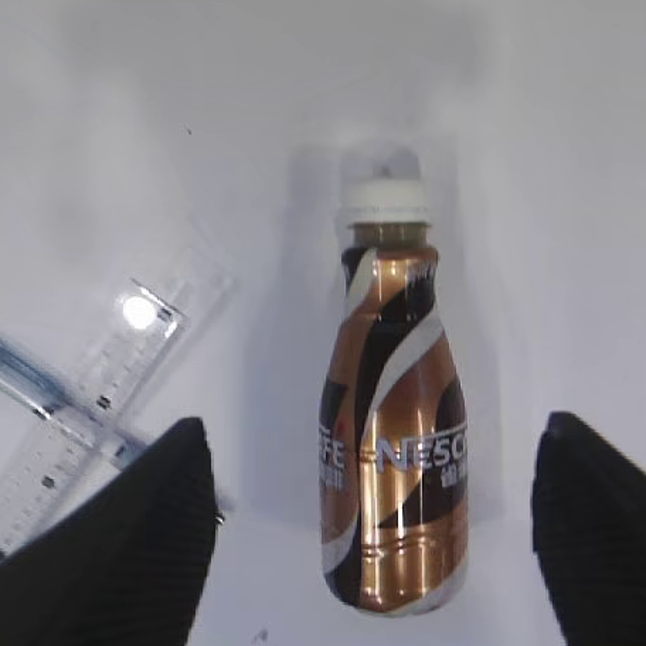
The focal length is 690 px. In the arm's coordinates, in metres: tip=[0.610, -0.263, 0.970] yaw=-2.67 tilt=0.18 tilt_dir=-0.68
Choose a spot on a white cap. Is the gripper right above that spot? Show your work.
White cap: at (383, 191)
Where the gripper would land: (389, 262)
Error right in the image ≈ -0.003 m
Error up in the image ≈ 0.024 m
Image right, in the arm's axes = (cos(yaw), sin(yaw)) = (cos(-2.67), sin(-2.67)) = (-0.891, -0.454)
Image up, in the arm's axes = (-sin(yaw), cos(yaw)) = (0.454, -0.891)
Move = error right × image right + error up × image up = -0.003 × (-0.891, -0.454) + 0.024 × (0.454, -0.891) = (0.014, -0.020) m
Goal = tip + move = (0.610, -0.263) + (0.014, -0.020) = (0.624, -0.283) m
Length of the move = √(0.014² + (-0.020)²) = 0.024 m
Lined up (within 0.02 m)? 0.024 ≥ 0.02, so no
